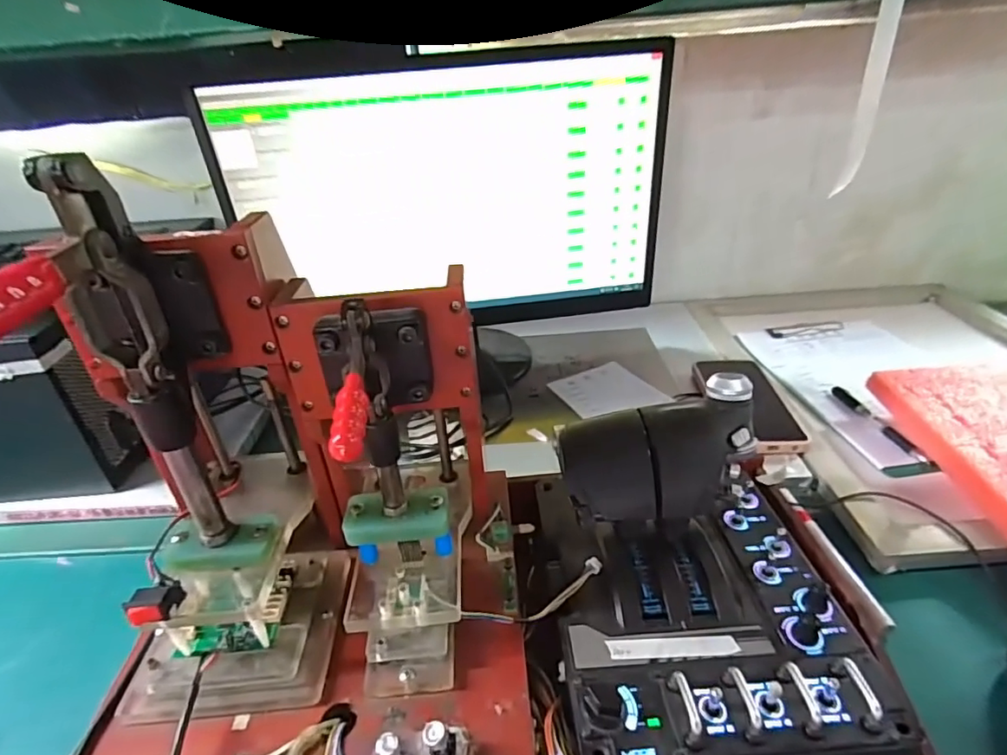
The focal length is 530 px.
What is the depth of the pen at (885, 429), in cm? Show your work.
Edge pixels: (832, 387), (929, 461)
Physical span parallel to the image plane ≈ 13.5 cm
Span in the image = √((929 − 832)² + (461 − 387)²) = 122 px
Depth = focal length × physical span / span in the image = 530 × 13.5 / 122 = 58.6 cm
